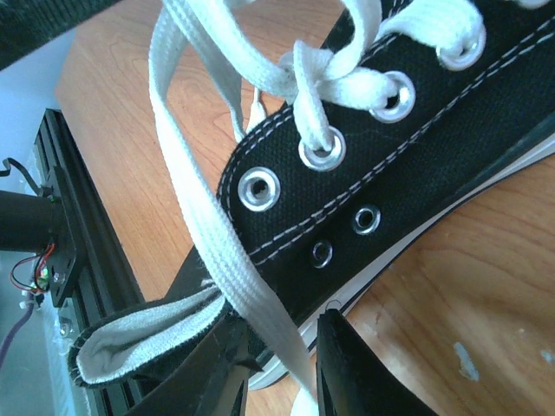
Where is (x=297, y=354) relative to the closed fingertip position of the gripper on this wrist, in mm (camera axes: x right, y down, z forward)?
(5, 9, 2)

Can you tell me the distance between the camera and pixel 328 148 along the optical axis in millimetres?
71

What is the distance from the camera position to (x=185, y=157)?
7.6cm

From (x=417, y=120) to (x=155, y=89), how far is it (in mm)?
59

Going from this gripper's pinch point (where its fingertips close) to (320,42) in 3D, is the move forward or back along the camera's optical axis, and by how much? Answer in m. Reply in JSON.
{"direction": "forward", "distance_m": 0.064}

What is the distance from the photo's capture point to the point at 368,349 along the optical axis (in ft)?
0.220

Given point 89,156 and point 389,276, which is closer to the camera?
point 389,276

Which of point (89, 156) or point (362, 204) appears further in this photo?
point (89, 156)

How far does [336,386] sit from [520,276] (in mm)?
62

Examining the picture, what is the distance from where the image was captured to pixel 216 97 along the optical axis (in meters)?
0.211

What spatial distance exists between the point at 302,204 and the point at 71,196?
0.385 metres

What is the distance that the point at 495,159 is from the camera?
7.5cm

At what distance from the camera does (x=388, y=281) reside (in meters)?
0.116

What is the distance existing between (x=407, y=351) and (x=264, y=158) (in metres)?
0.079

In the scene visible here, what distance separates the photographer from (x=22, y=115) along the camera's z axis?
57.1 cm

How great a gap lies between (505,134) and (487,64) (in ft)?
0.051

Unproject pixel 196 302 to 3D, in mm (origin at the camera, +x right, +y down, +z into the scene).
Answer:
(-26, 30, 107)

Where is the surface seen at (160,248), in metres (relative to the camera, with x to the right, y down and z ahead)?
(-0.077, 0.027, 0.223)

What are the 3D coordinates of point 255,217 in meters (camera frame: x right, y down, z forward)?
(-0.005, 0.002, 0.078)

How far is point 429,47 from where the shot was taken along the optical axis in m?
0.065

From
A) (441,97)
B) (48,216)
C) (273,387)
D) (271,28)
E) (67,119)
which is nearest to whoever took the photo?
(441,97)

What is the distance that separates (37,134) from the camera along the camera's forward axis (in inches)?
22.85

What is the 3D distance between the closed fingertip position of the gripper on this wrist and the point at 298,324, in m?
0.011

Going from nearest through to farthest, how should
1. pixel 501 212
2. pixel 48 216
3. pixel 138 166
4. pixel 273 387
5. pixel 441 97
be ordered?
1. pixel 441 97
2. pixel 501 212
3. pixel 273 387
4. pixel 138 166
5. pixel 48 216

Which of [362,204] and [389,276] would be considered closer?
[362,204]

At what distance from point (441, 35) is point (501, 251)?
64mm

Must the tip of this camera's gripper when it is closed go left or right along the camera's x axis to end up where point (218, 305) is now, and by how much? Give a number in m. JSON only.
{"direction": "left", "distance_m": 0.019}
